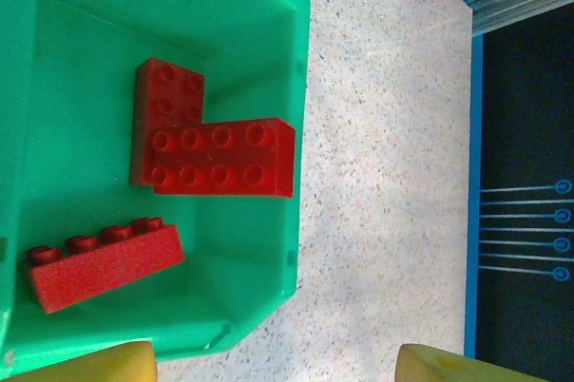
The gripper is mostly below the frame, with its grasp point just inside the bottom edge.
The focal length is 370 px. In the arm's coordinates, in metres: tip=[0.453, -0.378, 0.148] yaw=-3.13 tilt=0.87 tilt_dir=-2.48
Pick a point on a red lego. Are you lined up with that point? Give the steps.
Red lego: pixel (131, 252)
Going straight down, the gripper lands at: (118, 302)
Gap right in the image ≈ 0.001 m
Gap up in the image ≈ 0.024 m
Image right, in the arm's axes = (cos(yaw), sin(yaw)) = (cos(-3.13), sin(-3.13)) = (-1.000, -0.012)
Image up, in the arm's axes = (-sin(yaw), cos(yaw)) = (0.012, -1.000)
Move = gap right × image right + gap up × image up = 0.001 × (-1.000, -0.012) + 0.024 × (0.012, -1.000) = (-0.001, -0.024) m
Goal = tip + move = (0.453, -0.378) + (-0.001, -0.024) = (0.452, -0.402) m
Length of the move = √((-0.001)² + (-0.024)²) = 0.024 m
Lined up (within 0.02 m)? 0.024 ≥ 0.02, so no
